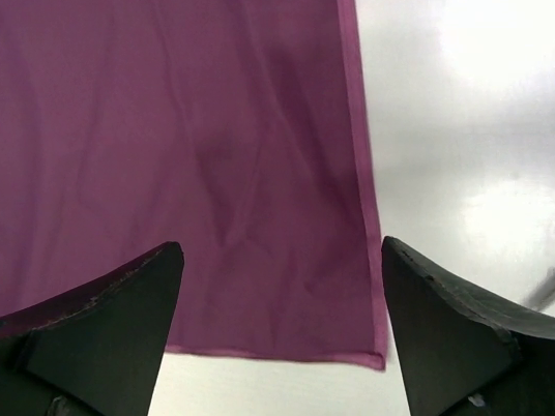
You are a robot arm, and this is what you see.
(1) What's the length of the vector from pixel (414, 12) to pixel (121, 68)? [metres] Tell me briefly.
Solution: My estimate is 0.161 meters.
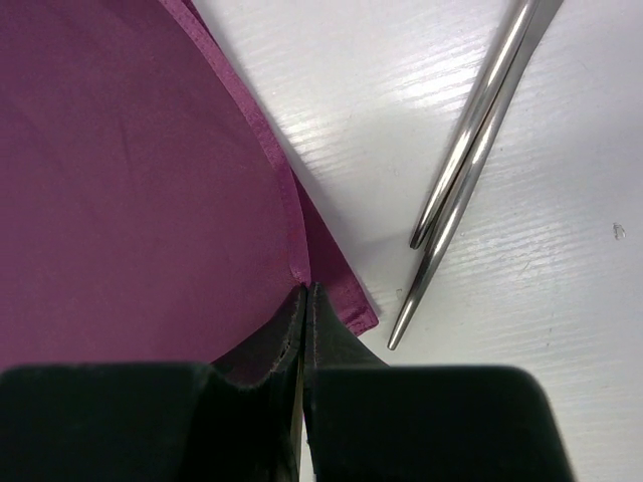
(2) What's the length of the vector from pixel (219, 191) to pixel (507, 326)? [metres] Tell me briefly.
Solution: My estimate is 0.144 meters.
